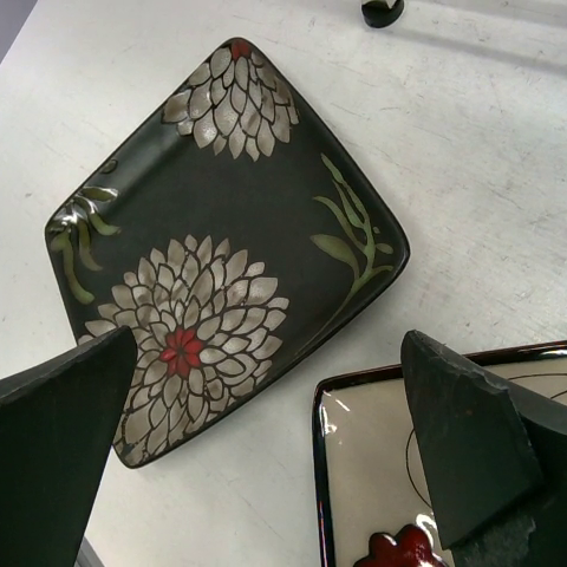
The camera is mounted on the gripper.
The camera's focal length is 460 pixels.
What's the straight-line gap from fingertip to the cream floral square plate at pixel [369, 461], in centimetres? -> 9.0 cm
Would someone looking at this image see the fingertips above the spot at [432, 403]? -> yes
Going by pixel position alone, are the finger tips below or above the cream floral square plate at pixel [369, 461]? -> above
